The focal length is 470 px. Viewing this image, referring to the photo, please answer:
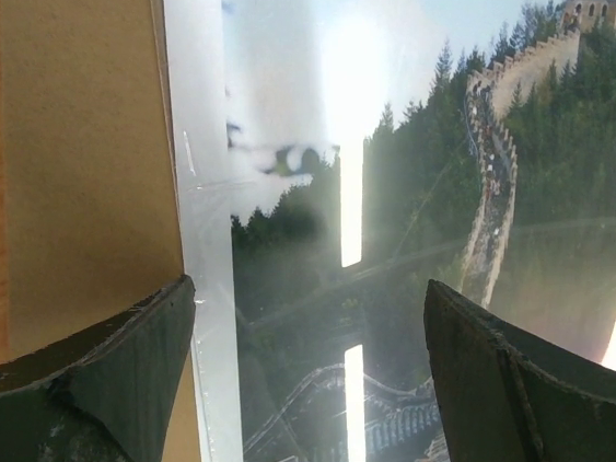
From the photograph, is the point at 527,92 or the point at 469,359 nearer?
the point at 469,359

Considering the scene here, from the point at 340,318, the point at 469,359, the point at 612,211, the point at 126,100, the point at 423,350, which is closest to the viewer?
the point at 469,359

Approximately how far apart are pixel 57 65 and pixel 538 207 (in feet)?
0.709

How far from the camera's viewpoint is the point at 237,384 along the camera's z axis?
0.177 metres

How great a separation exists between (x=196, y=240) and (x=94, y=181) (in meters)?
0.035

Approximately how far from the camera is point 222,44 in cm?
13.8

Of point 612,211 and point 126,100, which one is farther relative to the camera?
point 612,211

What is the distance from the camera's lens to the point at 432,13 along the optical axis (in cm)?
17.1

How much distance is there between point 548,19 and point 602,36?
4.2 centimetres

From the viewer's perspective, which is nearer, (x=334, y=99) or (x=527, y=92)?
(x=334, y=99)

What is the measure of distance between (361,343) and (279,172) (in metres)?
0.087

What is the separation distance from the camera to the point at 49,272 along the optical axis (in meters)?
0.134

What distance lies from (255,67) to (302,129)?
2.6 cm

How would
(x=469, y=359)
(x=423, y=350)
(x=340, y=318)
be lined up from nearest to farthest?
(x=469, y=359) < (x=340, y=318) < (x=423, y=350)

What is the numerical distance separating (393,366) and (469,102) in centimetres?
12.1

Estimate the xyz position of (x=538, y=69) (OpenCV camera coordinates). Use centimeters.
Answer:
(10.2, -7.1, 20.7)

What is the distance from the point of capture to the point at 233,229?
15.7 cm

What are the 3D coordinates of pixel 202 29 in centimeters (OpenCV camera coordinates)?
(-3.0, -5.7, 13.4)

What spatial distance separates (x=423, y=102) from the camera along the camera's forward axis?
7.11 inches

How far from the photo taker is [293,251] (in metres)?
0.172

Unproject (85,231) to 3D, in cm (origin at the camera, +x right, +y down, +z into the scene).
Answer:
(-6.3, 0.0, 13.5)

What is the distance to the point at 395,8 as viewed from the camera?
0.162 meters

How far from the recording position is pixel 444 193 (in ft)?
0.657
